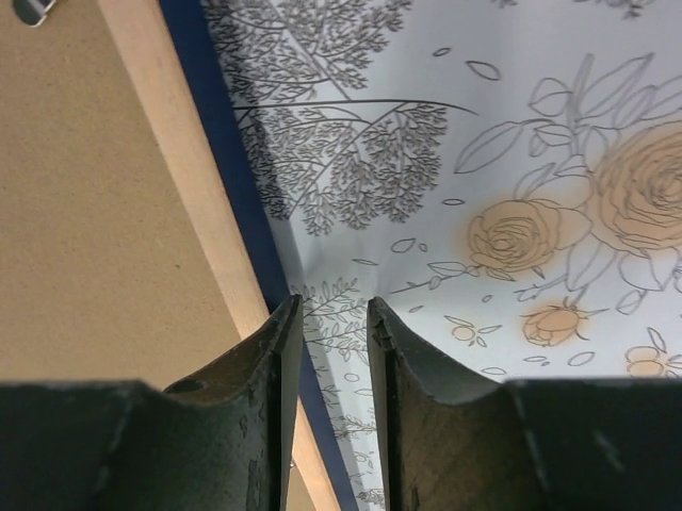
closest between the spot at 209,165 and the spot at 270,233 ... the spot at 209,165
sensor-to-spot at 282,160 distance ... 5.0 inches
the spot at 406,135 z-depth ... 4.6 inches
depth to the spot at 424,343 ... 3.9 inches
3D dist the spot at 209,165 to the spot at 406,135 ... 2.2 inches
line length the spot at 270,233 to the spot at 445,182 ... 2.4 inches
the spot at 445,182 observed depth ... 4.8 inches
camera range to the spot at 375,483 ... 9.2 inches
